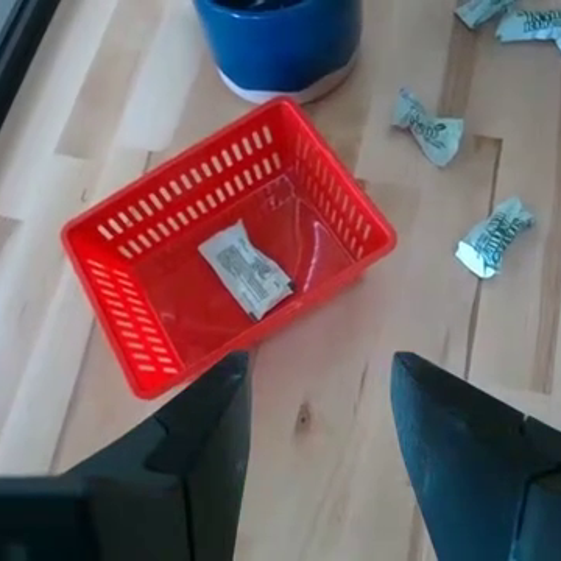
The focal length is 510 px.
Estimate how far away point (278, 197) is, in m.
0.33
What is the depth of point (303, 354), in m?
0.30
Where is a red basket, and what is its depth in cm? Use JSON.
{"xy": [261, 176], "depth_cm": 32.5}
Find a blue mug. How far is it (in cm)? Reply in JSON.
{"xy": [284, 41], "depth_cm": 28.9}
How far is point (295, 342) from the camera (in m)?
0.30
